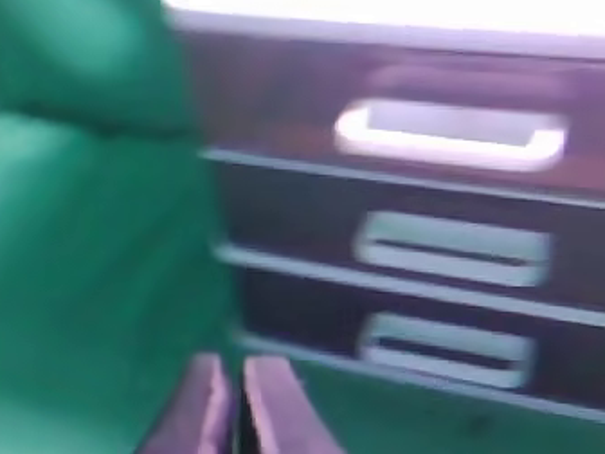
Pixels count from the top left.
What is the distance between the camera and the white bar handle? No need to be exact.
From the viewpoint of this photo, the white bar handle is 45 cm away.
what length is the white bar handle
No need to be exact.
The estimated length of the white bar handle is 11 cm.
